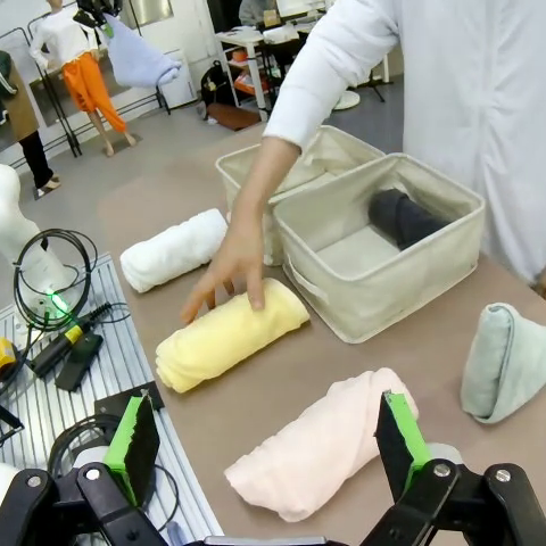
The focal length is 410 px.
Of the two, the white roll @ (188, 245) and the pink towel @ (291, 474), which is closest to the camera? That would be the pink towel.
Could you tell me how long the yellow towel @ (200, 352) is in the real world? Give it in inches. I'd say 9.0 in.
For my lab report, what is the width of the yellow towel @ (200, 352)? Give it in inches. I'd estimate 3.2 in.
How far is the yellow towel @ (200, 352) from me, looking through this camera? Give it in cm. That's 55.7 cm.
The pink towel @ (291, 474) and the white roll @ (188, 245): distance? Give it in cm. Somewhere around 46.1 cm.
